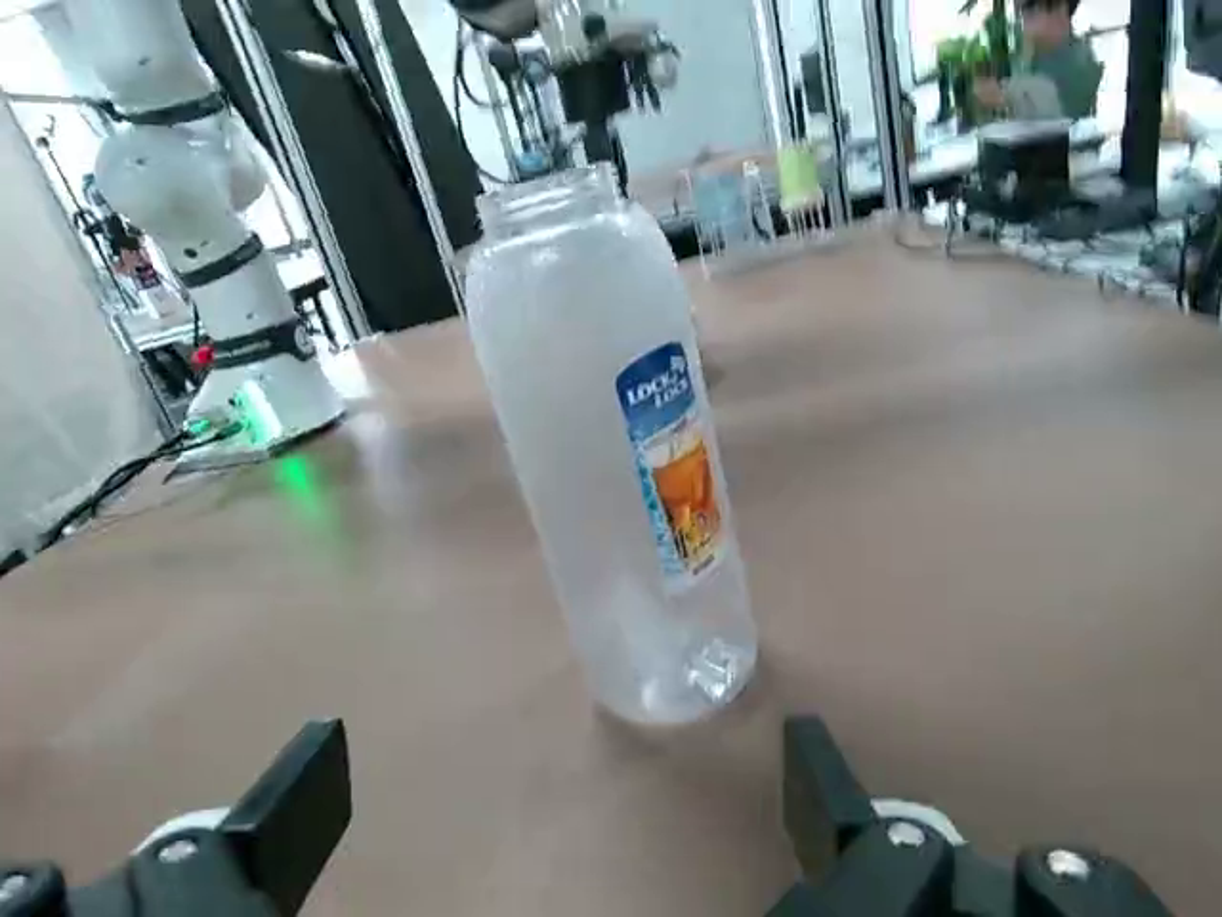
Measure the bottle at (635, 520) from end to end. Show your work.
Real span: about 23.7 cm
Opposite edges: (542, 178), (690, 720)
Apparent span = sqrt((690 - 542)^2 + (720 - 178)^2) = 562 px
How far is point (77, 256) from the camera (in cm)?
165.2
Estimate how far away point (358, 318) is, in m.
1.592
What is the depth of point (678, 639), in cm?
32.2
